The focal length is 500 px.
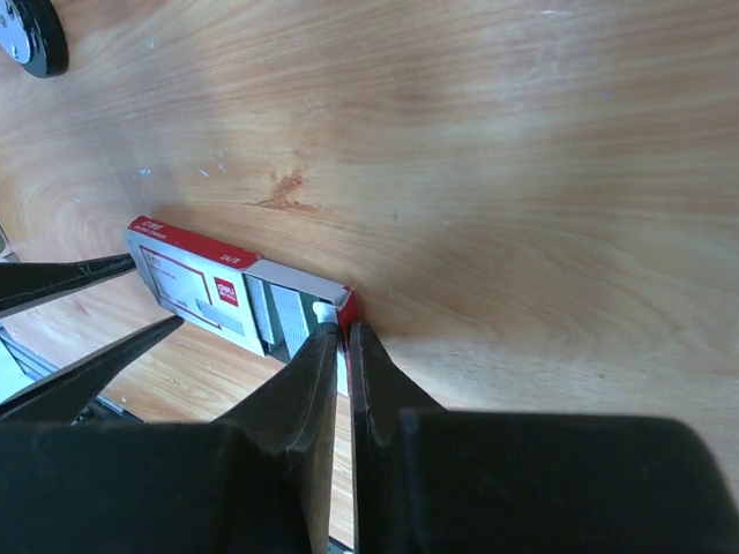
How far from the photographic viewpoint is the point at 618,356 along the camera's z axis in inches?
4.17

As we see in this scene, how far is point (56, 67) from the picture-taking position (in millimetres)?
171

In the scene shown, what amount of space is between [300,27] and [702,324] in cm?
10.0

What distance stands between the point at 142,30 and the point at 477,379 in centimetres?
13.7

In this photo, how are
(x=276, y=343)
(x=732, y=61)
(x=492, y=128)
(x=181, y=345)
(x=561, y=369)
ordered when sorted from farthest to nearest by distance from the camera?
(x=181, y=345) → (x=276, y=343) → (x=561, y=369) → (x=492, y=128) → (x=732, y=61)

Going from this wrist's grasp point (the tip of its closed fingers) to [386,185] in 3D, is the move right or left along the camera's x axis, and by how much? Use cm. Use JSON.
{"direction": "right", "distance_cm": 1.8}

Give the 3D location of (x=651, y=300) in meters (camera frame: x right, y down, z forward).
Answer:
(0.053, 0.004, 0.095)

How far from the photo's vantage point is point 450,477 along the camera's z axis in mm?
32

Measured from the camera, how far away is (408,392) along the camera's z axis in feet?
0.30

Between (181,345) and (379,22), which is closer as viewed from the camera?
(379,22)

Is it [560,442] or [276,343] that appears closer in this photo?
[560,442]

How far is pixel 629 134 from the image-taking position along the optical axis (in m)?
0.08

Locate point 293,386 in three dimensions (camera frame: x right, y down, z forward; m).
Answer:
(-0.014, 0.021, 0.093)

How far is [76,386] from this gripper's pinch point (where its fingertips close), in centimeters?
9.0

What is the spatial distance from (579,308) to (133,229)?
0.16 metres

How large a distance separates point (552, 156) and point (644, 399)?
5.6cm

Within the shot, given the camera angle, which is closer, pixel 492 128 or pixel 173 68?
pixel 492 128

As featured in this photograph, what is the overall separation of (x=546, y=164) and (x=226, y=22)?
8.4 cm

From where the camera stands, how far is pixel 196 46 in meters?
0.13

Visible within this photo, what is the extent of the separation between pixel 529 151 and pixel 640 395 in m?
0.06

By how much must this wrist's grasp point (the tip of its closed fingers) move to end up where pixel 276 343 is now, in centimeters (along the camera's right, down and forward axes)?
(-1.8, 0.5, 1.9)

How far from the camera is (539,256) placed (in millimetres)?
104

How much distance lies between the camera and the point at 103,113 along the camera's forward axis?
17.7cm

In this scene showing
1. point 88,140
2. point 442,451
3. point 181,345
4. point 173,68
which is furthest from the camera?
point 181,345

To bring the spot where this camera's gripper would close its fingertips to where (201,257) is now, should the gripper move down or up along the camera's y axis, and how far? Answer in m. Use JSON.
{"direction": "up", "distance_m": 0.024}

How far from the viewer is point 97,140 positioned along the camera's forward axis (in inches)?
7.50

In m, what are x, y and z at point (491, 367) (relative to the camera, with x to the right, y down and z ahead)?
(0.031, 0.023, 0.129)
